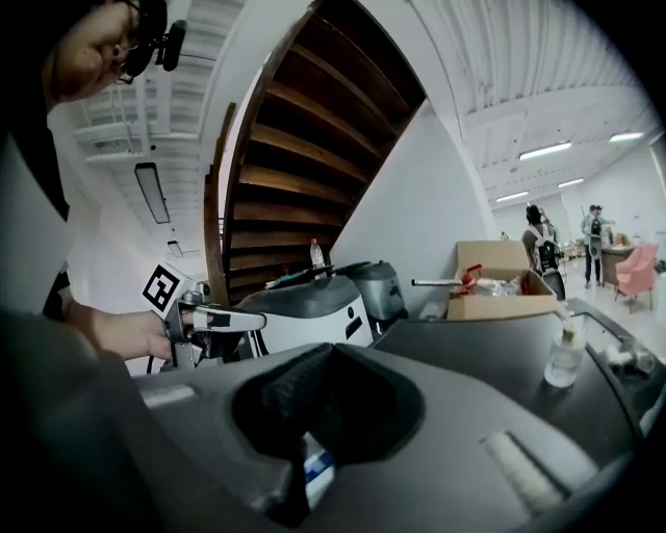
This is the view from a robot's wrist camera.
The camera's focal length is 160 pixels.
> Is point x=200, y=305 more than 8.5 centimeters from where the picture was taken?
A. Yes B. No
A
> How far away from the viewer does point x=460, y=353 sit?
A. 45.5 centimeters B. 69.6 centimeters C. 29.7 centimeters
C
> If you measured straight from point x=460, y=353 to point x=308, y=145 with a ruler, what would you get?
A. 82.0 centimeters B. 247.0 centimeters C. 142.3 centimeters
C
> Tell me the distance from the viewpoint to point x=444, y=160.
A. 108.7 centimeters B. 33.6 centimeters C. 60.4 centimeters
A
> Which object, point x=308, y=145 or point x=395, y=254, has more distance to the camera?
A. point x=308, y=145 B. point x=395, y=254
B
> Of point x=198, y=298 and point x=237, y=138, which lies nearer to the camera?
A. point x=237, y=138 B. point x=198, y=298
B
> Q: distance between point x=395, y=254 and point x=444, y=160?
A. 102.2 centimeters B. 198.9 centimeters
A
